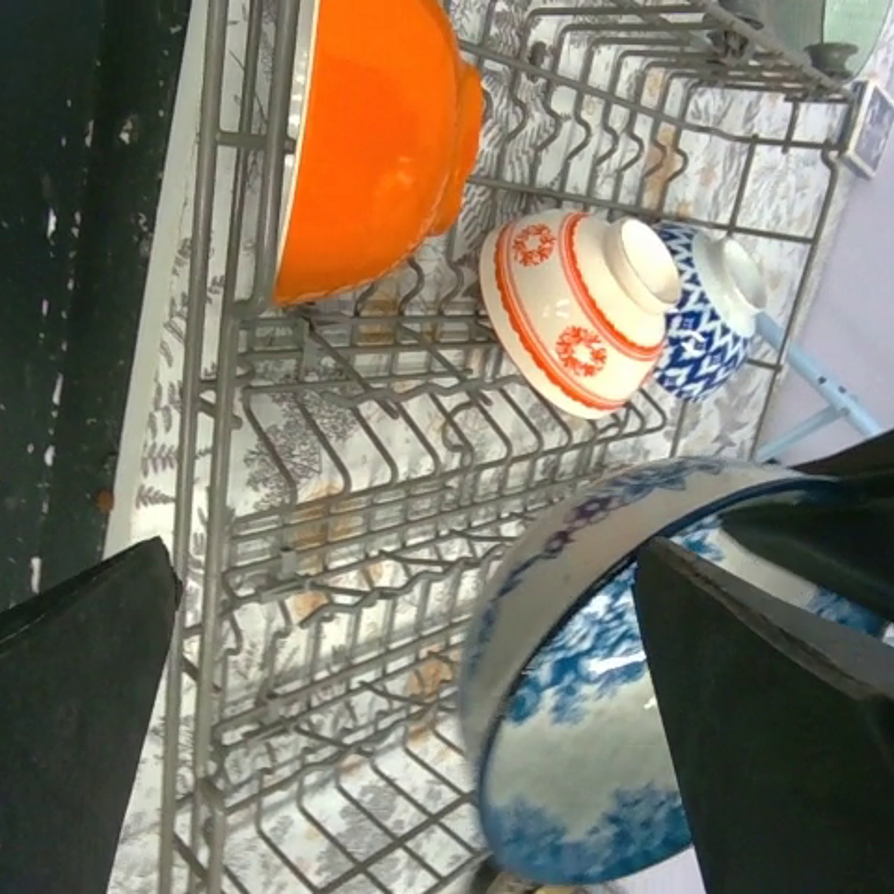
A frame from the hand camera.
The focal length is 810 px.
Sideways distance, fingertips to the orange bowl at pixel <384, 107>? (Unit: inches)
Left: 0.2 inches
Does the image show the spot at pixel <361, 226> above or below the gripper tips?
Above
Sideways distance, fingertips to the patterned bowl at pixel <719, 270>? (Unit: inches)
Right: 7.0 inches
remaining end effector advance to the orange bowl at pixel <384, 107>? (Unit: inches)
Around 5.1 inches
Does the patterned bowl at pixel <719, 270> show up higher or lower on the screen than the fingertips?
Higher
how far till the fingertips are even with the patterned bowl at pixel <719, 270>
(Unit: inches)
Around 11.4 inches
